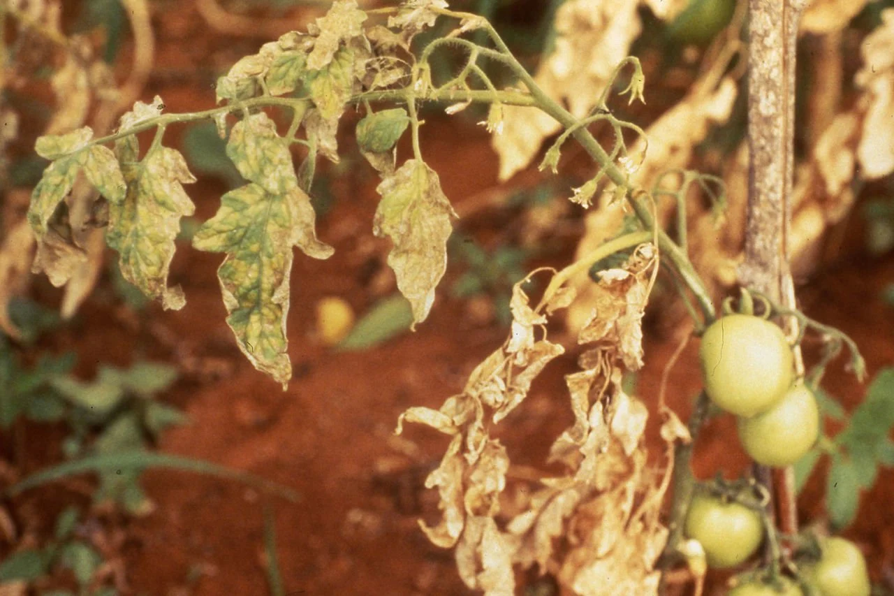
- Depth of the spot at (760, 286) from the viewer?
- 28.1 inches
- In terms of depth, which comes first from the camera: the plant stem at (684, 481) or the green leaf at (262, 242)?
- The green leaf
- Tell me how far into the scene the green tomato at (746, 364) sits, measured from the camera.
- 26.0 inches
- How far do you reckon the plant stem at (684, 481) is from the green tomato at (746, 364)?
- 3.7 inches
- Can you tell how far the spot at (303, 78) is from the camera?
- 23.7 inches
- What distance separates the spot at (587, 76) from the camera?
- 33.2 inches
